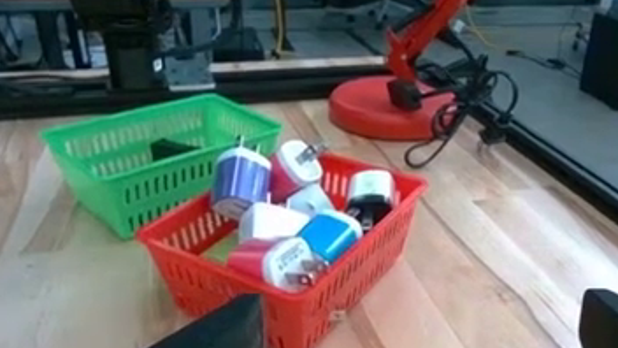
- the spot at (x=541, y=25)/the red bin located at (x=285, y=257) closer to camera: red bin located at (x=285, y=257)
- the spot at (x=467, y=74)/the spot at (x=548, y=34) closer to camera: spot at (x=467, y=74)
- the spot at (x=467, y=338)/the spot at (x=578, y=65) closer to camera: spot at (x=467, y=338)
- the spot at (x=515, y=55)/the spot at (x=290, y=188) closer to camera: spot at (x=290, y=188)
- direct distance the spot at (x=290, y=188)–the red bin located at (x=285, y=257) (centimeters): 9
